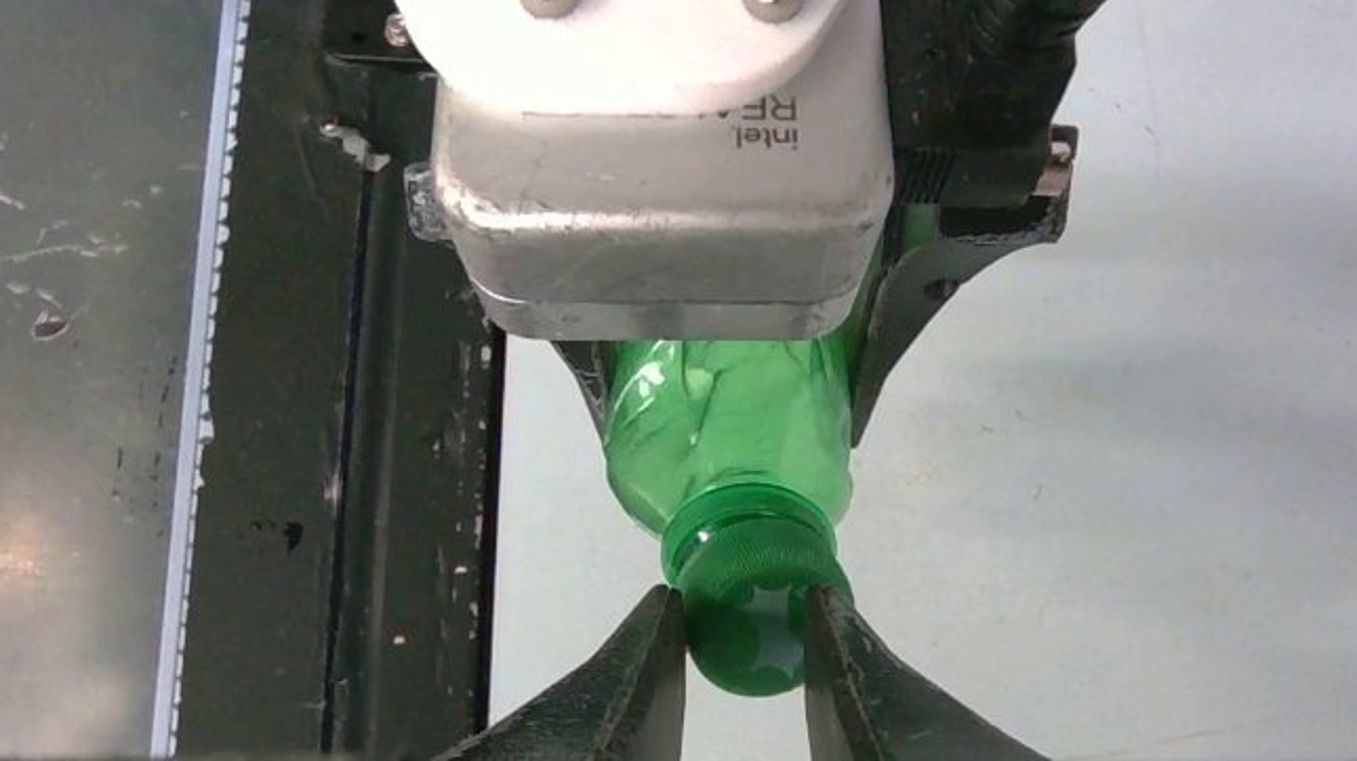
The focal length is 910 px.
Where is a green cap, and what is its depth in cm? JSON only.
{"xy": [747, 539], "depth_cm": 15.5}
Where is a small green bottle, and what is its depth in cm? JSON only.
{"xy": [728, 408], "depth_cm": 18.0}
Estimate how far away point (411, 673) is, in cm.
38.0
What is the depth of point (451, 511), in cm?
39.1
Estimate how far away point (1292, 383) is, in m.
0.43
